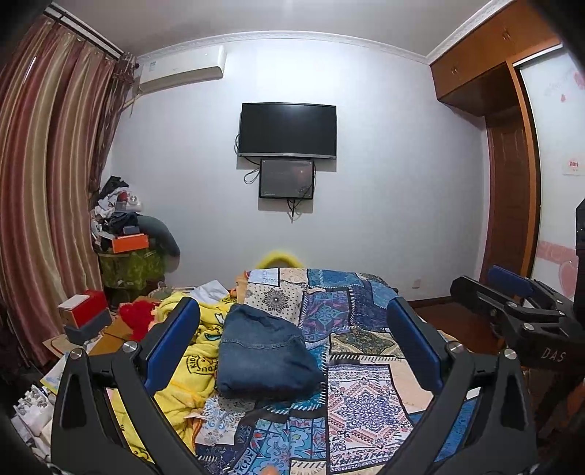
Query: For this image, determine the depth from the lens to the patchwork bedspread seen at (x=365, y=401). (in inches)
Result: ~14.9 inches
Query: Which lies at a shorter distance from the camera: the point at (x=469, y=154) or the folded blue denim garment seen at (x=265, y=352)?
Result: the folded blue denim garment seen at (x=265, y=352)
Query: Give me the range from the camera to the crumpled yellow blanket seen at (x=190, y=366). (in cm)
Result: ~46.6 centimetres
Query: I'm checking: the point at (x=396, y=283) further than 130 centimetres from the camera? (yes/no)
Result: yes
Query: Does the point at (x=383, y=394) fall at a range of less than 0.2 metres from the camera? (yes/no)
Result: no
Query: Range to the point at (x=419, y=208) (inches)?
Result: ~68.3 inches
